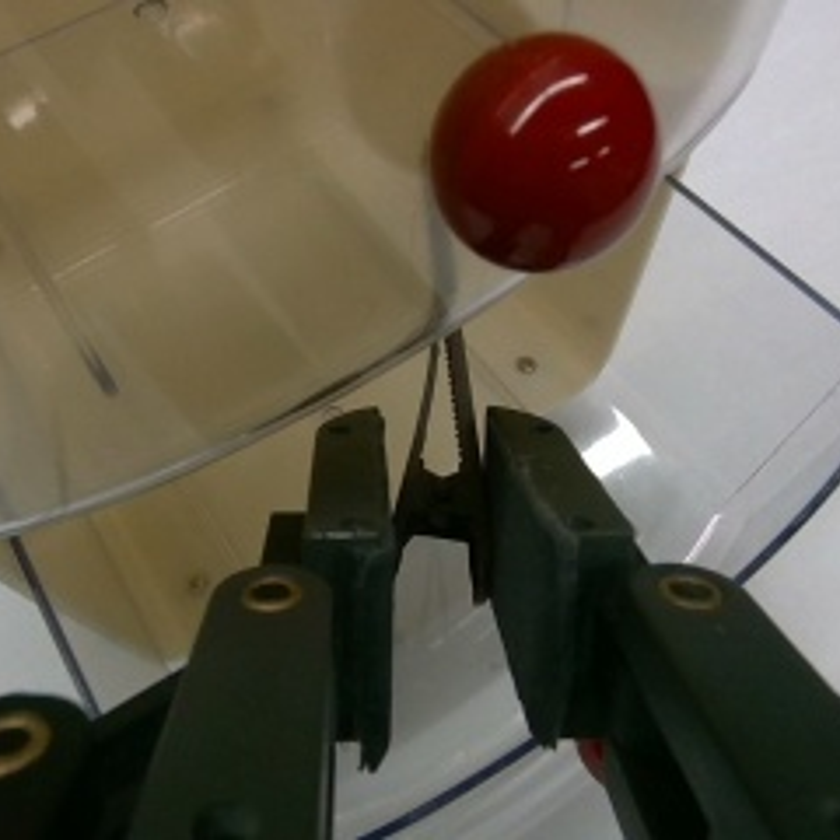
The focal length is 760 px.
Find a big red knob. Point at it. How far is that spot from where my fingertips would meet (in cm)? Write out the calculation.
Where the fingertips would meet: pixel (435, 470), depth ≈ 11.4 cm
Big red knob: pixel (544, 148), depth ≈ 5.6 cm
Forward = object depth - fingertip depth = 5.6 - 11.4 = -5.8 cm
Right of the fingertips ≈ 0.3 cm
Down from the fingertips ≈ -2.7 cm
Straight-line distance = √(forward² + right² + down²) = √((-5.8)² + 0.3² + (-2.7)²) = 6.4 cm
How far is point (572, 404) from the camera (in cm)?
19.7
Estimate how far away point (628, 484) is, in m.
0.195
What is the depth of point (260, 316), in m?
0.200
